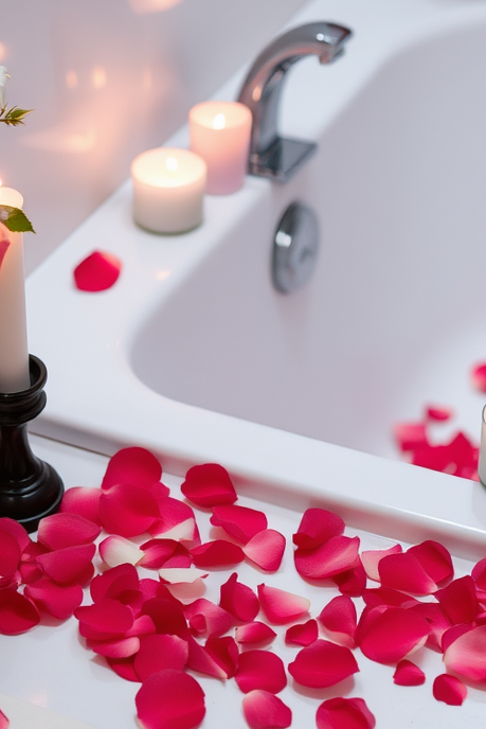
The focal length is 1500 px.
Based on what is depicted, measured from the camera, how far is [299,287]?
171 centimetres

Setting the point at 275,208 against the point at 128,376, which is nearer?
the point at 128,376

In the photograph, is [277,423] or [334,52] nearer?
[334,52]

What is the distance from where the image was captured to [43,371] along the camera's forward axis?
1060 millimetres

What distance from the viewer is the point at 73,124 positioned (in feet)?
4.80

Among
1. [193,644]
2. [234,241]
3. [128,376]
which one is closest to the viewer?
[193,644]

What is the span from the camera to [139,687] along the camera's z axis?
1.00m

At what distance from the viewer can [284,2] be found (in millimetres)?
1866

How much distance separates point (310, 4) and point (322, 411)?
21.2 inches

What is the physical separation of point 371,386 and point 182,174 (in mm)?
522

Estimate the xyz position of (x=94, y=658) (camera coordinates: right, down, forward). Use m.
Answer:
(-0.10, 0.19, 1.01)

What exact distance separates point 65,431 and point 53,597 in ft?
0.72

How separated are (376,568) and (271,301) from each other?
61cm

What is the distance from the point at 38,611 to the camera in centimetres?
104

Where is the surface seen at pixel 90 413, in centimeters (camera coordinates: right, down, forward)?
(-12, 4, 124)

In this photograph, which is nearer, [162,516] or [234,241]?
[162,516]

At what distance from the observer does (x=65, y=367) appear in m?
1.30

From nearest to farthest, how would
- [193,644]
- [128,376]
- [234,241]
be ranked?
[193,644] < [128,376] < [234,241]

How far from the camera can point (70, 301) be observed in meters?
1.39

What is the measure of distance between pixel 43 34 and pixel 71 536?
1.71ft

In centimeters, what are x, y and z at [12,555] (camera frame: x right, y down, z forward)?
(-16, 13, 106)

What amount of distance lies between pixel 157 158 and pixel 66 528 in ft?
1.74

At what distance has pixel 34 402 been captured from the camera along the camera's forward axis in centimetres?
107
